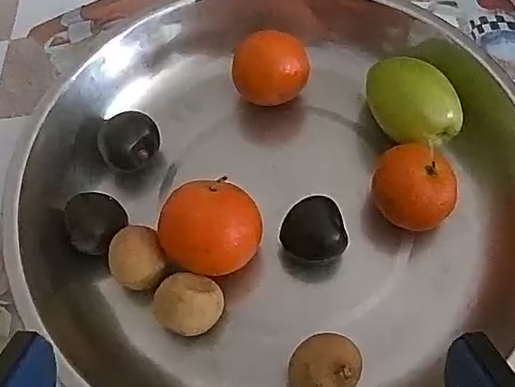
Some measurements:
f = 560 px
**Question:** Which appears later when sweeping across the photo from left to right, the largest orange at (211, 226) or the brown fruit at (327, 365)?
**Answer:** The brown fruit.

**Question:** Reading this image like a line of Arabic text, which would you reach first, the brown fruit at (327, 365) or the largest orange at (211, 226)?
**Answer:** The brown fruit.

